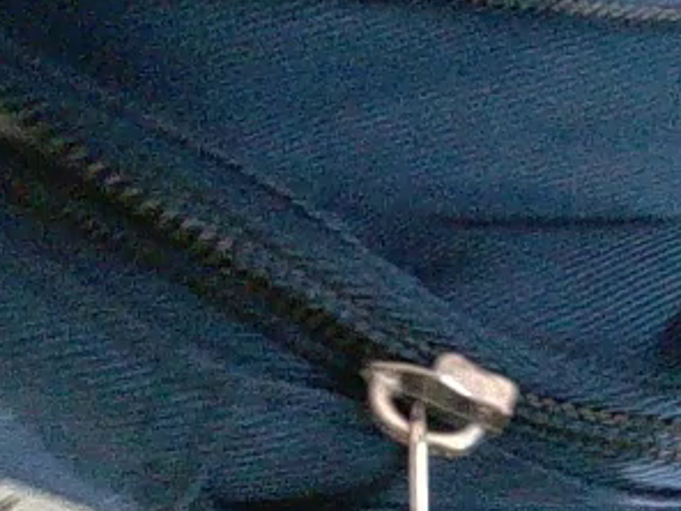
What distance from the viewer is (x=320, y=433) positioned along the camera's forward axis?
0.101 meters

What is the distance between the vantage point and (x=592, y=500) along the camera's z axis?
10.7 cm

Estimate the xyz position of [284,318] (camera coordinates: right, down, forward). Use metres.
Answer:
(-0.006, 0.007, 0.097)

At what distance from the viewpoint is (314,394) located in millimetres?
100

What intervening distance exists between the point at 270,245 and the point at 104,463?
37 mm

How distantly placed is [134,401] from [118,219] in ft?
0.068

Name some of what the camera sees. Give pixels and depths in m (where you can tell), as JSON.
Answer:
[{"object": "metal zipper slider", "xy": [440, 397], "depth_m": 0.094}, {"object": "navy student bag", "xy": [576, 185]}]

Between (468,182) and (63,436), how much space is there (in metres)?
0.058

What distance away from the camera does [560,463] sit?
102 mm

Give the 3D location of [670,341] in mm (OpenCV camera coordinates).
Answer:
(40, 10, 106)

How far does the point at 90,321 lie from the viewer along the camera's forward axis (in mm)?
102

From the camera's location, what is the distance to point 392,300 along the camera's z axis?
9.3cm

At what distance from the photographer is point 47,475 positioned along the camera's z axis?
11.3 centimetres

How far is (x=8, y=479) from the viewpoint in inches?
4.57

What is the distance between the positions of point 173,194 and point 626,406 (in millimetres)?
54
